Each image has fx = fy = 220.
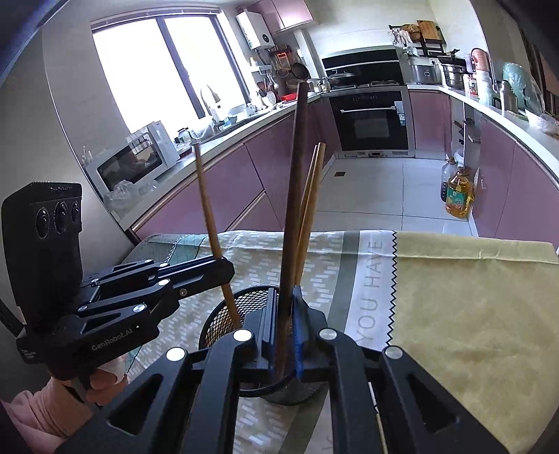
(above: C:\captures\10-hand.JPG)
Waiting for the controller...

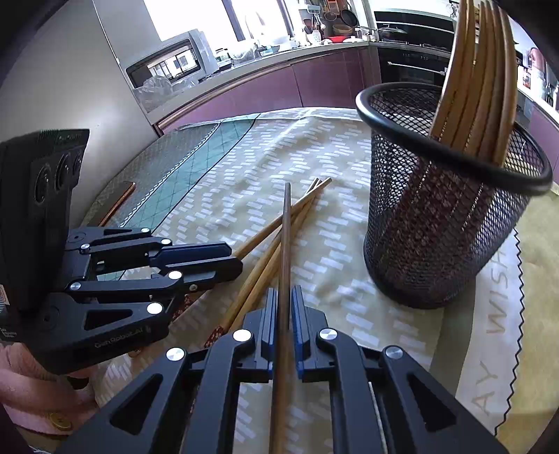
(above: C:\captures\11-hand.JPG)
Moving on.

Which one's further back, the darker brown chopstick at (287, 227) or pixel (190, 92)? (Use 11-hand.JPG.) pixel (190, 92)
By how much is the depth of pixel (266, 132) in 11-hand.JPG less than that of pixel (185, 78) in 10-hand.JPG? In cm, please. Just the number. 101
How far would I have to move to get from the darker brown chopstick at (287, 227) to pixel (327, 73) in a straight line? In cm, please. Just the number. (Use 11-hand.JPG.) 142
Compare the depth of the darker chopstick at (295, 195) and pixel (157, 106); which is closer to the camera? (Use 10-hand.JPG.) darker chopstick at (295, 195)
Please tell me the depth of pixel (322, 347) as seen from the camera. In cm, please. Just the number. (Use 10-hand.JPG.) 8
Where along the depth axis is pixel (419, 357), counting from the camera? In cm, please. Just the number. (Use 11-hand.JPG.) 9
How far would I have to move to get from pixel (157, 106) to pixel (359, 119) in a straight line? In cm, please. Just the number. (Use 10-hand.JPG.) 187
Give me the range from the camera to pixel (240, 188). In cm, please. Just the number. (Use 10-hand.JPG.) 108
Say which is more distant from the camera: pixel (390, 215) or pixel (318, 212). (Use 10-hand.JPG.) pixel (318, 212)
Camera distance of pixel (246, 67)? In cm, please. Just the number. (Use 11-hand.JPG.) 63
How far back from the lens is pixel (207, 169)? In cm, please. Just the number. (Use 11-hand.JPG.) 26
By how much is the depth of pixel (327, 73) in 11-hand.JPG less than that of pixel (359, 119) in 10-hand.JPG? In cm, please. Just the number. 79
